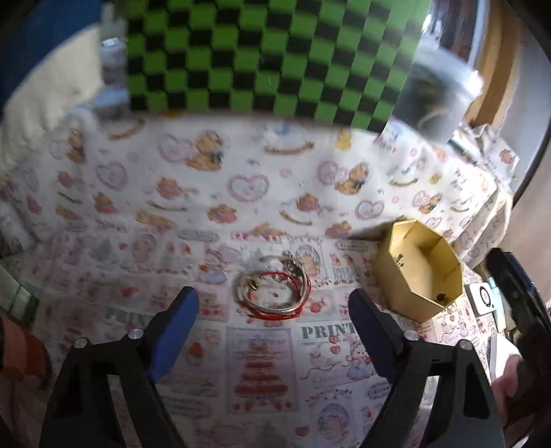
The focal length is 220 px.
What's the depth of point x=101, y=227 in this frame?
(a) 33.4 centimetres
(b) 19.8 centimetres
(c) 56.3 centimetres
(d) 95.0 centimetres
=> (b)
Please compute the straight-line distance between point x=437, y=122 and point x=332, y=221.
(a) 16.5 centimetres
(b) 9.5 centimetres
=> (a)
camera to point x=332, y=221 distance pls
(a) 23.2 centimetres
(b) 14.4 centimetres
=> (a)
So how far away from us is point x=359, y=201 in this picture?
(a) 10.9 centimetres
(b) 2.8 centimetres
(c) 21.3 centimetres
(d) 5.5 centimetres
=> (c)
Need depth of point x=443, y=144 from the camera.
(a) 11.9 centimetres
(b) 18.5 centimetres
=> (b)
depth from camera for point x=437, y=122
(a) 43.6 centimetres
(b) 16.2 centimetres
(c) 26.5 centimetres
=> (b)
